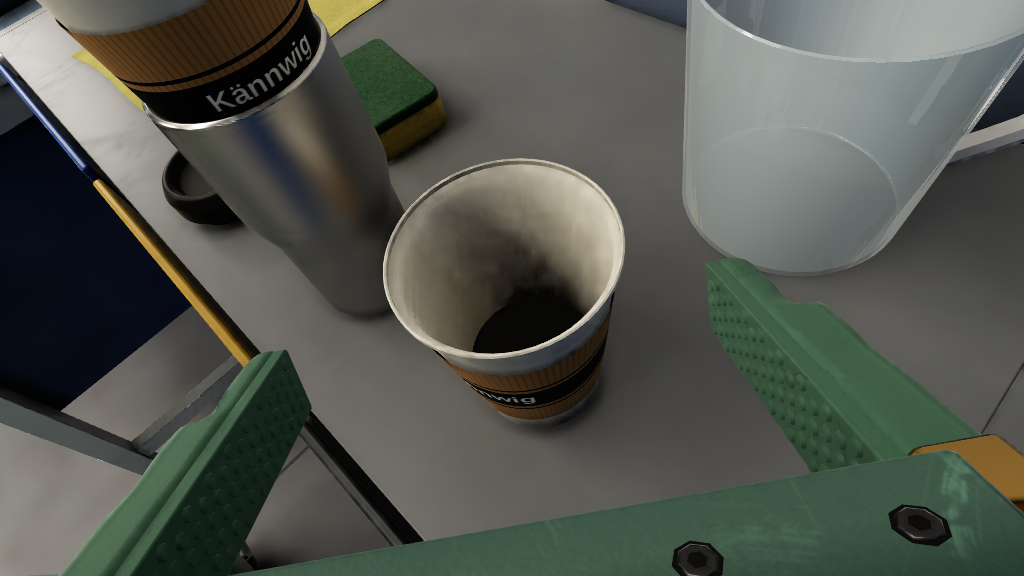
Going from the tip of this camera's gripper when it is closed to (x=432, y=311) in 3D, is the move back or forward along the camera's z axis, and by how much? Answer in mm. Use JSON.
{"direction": "forward", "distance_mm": 93}

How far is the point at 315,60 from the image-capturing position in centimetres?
22.2

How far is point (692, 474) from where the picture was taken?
0.261 metres

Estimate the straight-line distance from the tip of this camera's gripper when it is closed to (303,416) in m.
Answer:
0.057

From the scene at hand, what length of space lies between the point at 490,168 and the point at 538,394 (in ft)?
0.310

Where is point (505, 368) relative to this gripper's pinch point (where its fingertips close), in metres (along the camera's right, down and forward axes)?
(0.001, 0.015, 0.048)

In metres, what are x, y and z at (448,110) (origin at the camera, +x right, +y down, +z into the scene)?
(-0.048, -0.135, 0.431)

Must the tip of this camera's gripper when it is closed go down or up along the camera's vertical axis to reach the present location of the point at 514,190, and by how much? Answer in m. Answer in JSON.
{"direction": "up", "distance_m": 0.055}

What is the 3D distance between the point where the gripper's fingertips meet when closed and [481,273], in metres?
0.124

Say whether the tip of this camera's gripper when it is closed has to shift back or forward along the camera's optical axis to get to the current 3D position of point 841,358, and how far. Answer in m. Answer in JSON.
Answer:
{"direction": "back", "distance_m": 0.055}

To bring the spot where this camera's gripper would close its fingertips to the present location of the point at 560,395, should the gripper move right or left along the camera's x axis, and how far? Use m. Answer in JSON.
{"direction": "right", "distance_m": 0.024}

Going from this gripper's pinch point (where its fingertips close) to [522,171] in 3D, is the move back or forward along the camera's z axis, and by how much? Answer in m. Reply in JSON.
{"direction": "forward", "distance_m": 0.081}

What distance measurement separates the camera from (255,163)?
227mm

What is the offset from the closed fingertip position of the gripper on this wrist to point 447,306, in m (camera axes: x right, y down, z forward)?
(-0.026, -0.005, 0.109)

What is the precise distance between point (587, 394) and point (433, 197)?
0.378 ft

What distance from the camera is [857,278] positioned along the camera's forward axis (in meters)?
0.299

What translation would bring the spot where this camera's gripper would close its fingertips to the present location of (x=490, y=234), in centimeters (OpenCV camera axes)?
(-0.6, -3.8, 10.8)

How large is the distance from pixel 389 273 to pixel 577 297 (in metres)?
0.103

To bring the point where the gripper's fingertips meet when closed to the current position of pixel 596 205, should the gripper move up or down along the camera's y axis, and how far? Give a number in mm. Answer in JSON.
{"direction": "up", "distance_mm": 45}

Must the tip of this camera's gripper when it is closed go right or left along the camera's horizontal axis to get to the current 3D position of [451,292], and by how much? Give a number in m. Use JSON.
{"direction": "left", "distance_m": 0.024}
